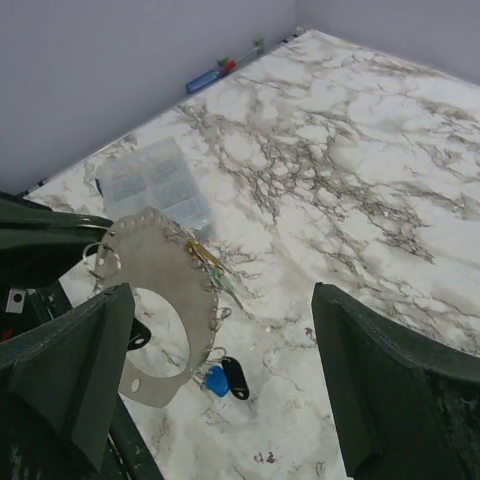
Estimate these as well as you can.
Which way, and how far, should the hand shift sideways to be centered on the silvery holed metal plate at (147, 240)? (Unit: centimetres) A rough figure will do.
Just about 5cm to the left.
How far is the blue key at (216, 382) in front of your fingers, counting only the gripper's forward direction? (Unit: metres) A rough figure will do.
Roughly 0.07m.
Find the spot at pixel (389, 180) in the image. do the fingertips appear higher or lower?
The fingertips are lower in the image.
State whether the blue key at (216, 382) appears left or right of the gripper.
Left, that's it.
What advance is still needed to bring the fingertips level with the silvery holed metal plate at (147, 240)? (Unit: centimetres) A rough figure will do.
7cm forward.
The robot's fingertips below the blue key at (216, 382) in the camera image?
No.
